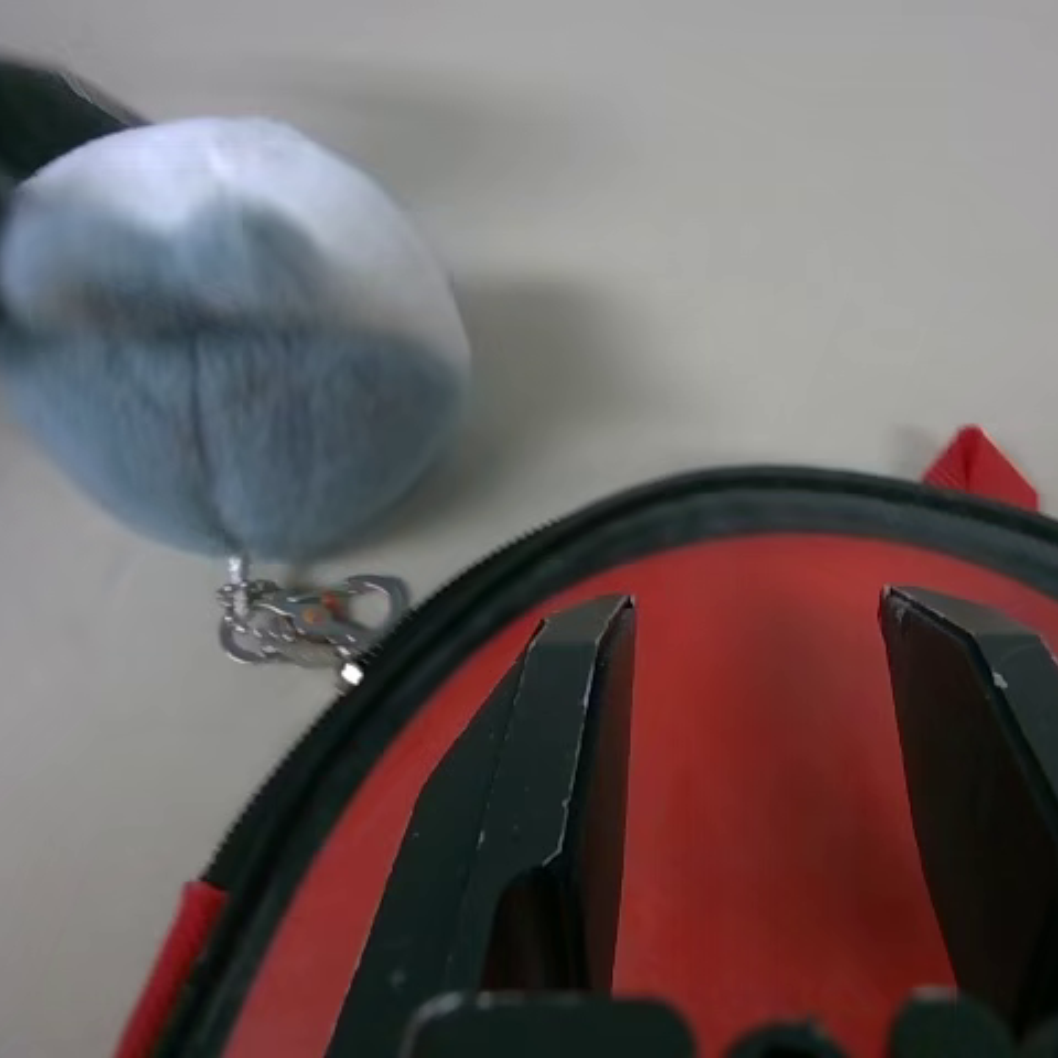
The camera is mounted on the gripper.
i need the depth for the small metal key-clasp 163 mm
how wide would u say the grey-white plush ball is 68 mm
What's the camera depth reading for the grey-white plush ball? 127 mm
